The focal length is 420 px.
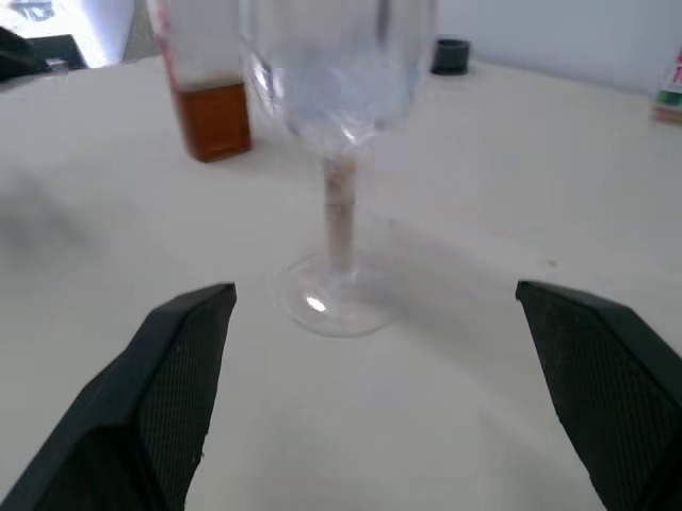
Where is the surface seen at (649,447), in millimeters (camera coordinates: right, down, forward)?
(46, 28, 61)

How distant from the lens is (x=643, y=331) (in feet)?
0.230

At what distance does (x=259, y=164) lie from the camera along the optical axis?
362 mm

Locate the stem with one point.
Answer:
(338, 223)

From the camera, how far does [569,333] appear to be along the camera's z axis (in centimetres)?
8.2

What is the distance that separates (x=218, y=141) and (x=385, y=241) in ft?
0.591

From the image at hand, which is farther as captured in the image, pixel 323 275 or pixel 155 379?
pixel 323 275

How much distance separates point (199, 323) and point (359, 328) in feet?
0.460

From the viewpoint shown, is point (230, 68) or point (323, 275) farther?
point (230, 68)

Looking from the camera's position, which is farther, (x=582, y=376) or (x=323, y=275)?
(x=323, y=275)

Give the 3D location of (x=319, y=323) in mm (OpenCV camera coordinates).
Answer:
(-8, 34, 215)

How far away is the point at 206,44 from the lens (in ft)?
0.982

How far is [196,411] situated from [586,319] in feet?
0.236

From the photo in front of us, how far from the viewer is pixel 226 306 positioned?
0.315 feet

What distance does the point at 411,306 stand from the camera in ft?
0.726

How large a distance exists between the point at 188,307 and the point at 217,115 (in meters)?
0.297

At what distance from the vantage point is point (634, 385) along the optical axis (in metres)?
0.064

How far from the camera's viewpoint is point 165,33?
11.27 inches
